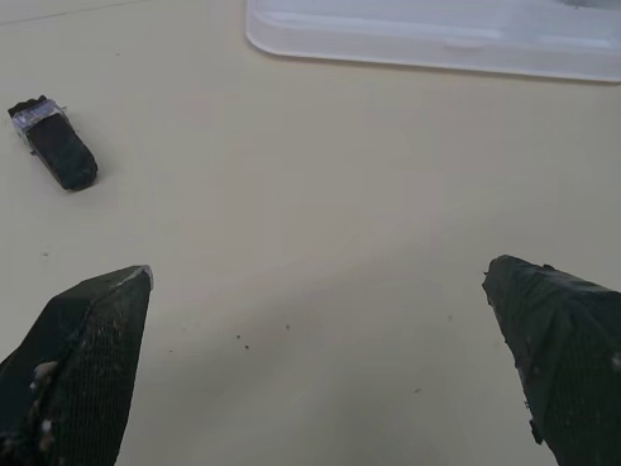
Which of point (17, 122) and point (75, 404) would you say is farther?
point (17, 122)

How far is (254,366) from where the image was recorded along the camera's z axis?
0.511ft

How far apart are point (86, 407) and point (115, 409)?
1.1 cm

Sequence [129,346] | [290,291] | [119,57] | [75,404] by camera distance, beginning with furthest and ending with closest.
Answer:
[119,57], [290,291], [129,346], [75,404]

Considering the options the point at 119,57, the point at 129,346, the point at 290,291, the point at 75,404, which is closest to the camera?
the point at 75,404

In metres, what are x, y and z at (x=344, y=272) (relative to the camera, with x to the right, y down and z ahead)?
(0.012, 0.014, 0.181)

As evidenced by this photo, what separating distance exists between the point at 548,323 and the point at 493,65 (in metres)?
0.203

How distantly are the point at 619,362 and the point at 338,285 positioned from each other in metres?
0.115

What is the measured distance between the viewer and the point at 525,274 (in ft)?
0.304

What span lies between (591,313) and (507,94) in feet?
0.663

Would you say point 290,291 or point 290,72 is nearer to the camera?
point 290,291

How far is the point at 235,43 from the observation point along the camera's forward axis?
246mm

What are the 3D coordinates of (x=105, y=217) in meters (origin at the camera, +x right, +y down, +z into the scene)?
(-0.076, -0.006, 0.183)

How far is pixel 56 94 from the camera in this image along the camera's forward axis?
211 mm

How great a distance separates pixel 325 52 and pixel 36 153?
5.47 inches

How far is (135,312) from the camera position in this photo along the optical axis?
0.295 ft

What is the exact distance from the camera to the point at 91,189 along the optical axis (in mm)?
189

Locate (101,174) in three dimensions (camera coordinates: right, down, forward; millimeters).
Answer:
(-82, -23, 193)

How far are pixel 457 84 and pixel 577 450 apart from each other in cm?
20.6

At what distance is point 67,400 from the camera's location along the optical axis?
0.062m

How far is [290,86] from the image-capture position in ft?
0.767

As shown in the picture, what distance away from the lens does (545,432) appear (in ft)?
0.273

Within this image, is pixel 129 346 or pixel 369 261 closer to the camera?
pixel 129 346
